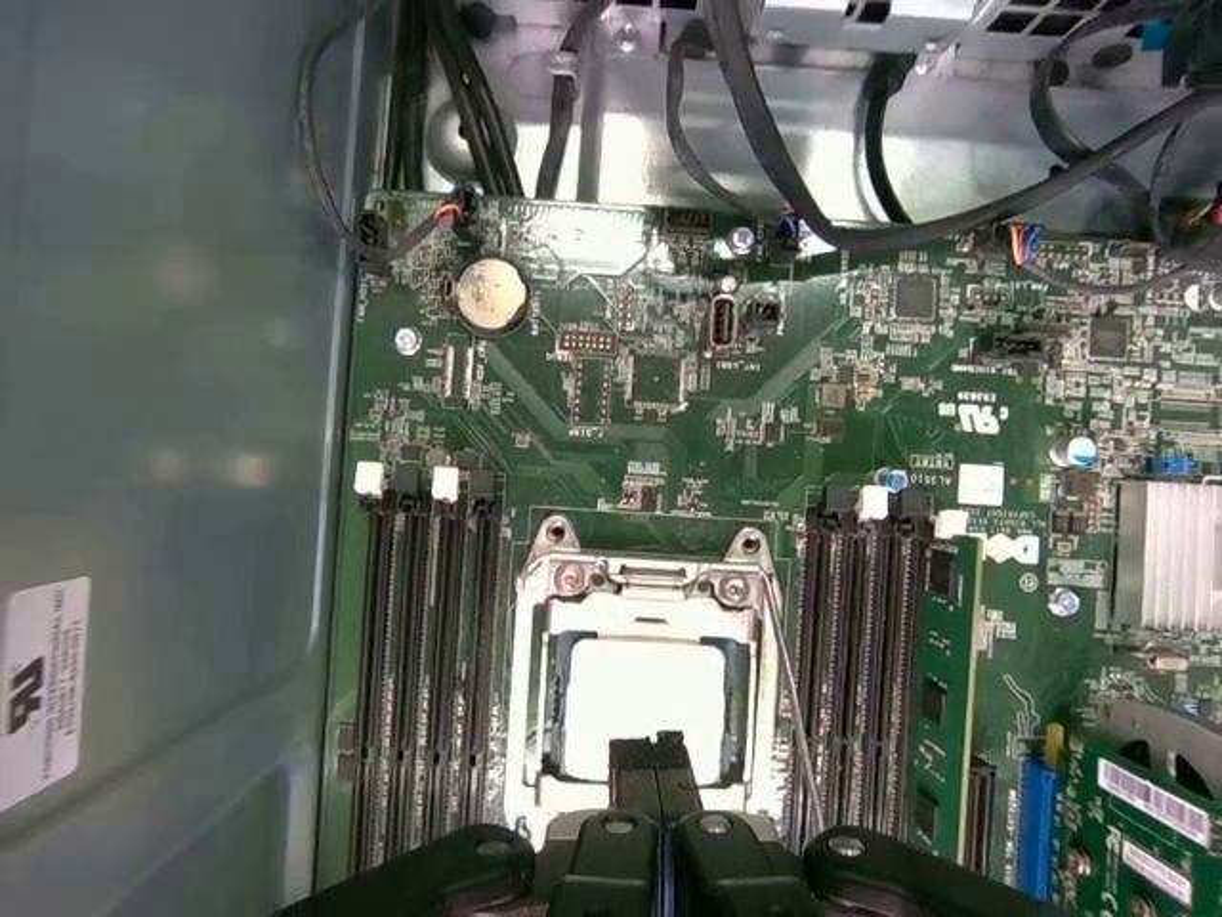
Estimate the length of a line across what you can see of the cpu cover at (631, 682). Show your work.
Real size ≈ 8.1 cm
Endpoints: (510, 678), (797, 688)
Apparent size = √((797 - 510)² + (688 - 678)²) = 287 px
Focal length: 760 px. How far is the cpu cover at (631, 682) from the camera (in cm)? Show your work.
Distance = focal length · real size / apparent size = 760 · 8.1 / 287 = 21.4 cm
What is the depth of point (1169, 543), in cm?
21.0
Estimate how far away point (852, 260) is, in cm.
22.0
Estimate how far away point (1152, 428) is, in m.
0.22
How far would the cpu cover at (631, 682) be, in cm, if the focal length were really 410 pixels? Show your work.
Distance = focal length · real size / apparent size = 410 · 8.1 / 287 = 11.6 cm
